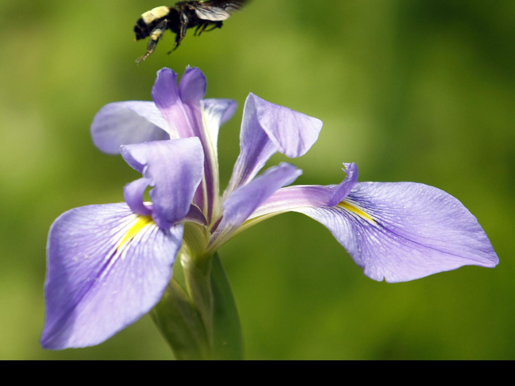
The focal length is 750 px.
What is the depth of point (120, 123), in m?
0.214
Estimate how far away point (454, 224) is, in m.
0.170
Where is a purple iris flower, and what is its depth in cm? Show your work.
Pixel: (186, 190)
Edge pixels: (53, 224), (452, 196)
Apparent span = √((452 - 53)² + (224 - 196)²) = 400 px
Real span ≈ 8.7 cm
Depth = focal length · real span / apparent span = 750 · 8.7 / 400 = 16.3 cm
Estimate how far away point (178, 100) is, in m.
0.186
